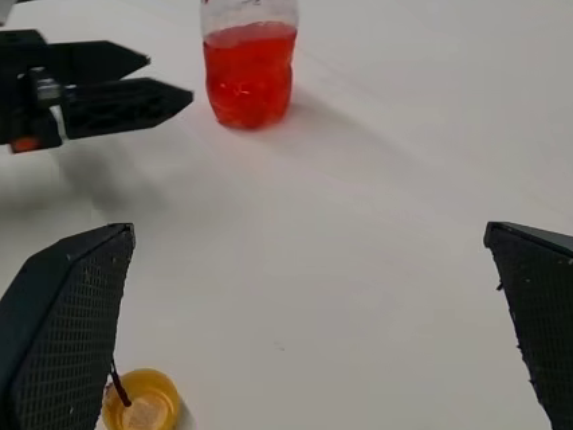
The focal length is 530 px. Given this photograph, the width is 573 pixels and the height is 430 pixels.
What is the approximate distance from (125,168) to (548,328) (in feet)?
1.004

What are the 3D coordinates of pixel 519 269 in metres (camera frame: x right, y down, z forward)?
(0.040, 0.009, 0.093)

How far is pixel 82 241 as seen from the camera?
0.085 meters

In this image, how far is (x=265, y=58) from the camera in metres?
0.358

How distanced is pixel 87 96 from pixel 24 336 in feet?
0.794

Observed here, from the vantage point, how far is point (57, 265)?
75 millimetres

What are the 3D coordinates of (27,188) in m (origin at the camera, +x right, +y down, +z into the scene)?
(-0.167, -0.017, 0.331)

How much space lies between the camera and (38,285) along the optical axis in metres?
0.070

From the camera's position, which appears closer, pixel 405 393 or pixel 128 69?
pixel 405 393

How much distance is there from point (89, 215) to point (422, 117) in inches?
9.88

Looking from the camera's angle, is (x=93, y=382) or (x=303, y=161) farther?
(x=303, y=161)

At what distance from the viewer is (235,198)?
1.072 feet

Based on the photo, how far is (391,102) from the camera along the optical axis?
16.49 inches

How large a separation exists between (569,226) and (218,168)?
21.5 centimetres

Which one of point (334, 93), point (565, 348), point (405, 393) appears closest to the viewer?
point (565, 348)

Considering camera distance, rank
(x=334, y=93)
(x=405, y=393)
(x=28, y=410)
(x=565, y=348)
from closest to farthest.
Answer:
(x=28, y=410) → (x=565, y=348) → (x=405, y=393) → (x=334, y=93)

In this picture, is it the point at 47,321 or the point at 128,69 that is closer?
the point at 47,321

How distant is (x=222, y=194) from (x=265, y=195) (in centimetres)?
2.7

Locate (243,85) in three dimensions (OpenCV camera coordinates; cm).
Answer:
(-2.9, -9.1, 36.7)

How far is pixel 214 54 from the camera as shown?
354mm

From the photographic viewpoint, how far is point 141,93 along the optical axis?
29.5 cm

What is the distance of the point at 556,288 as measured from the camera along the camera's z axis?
8.2cm

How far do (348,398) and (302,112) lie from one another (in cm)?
24.1
